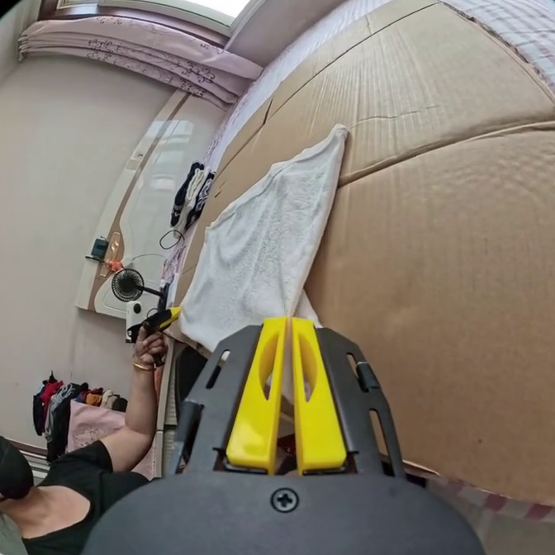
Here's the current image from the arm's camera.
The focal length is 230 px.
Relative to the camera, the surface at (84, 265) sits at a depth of 361 centimetres.
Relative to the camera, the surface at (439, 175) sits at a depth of 42 centimetres.
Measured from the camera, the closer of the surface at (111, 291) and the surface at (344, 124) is the surface at (344, 124).
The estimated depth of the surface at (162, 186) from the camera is 440 centimetres.
